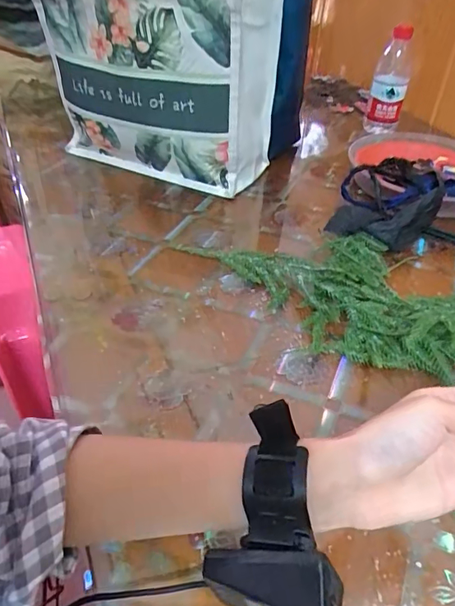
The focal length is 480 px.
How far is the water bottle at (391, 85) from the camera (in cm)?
85.6
